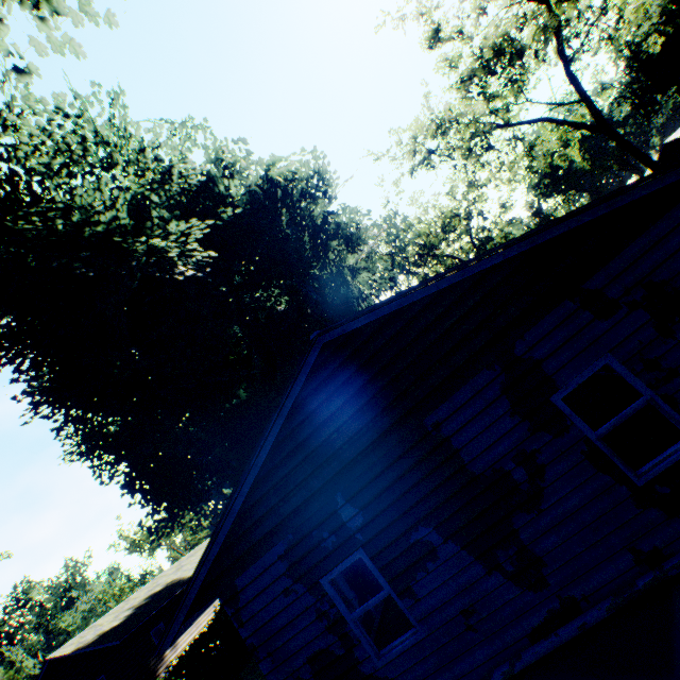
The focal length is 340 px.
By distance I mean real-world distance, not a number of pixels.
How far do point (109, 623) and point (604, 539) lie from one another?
33.2 meters

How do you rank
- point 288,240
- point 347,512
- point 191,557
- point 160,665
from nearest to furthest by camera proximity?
1. point 347,512
2. point 288,240
3. point 160,665
4. point 191,557

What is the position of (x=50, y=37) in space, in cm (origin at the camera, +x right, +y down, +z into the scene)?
(-457, -477, 537)

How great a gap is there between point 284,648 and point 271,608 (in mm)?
705

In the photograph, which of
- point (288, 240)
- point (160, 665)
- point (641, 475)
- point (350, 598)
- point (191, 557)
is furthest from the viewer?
point (191, 557)

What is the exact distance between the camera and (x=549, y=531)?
5.05 meters

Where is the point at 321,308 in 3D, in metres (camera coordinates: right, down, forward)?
(-1.52, -2.56, 27.73)

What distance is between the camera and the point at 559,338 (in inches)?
203

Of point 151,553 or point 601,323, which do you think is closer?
point 601,323

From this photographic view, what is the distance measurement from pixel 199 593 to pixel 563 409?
7.59m

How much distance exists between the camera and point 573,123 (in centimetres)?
2506

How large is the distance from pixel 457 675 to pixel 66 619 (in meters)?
106

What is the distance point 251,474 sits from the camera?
6051 mm

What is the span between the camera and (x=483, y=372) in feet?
17.9

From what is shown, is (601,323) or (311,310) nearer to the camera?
(601,323)

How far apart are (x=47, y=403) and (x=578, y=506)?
24047mm

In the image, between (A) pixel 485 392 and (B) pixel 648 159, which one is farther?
(B) pixel 648 159

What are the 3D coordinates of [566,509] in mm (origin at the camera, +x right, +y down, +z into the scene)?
(3339, 2494, 5004)

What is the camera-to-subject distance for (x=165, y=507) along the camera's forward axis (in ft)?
81.3

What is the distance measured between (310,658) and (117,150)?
1691 cm

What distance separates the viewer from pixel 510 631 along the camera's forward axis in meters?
5.14

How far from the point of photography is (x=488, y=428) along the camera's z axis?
539 centimetres

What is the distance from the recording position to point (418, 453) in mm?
5695
